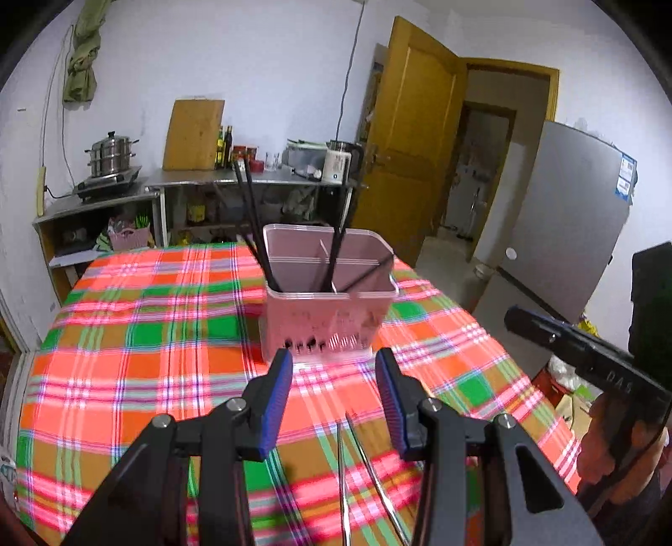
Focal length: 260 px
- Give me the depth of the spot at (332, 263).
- 0.278 m.
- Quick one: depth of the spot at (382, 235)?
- 1.838 m.
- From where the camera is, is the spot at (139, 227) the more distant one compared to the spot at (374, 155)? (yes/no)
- No.
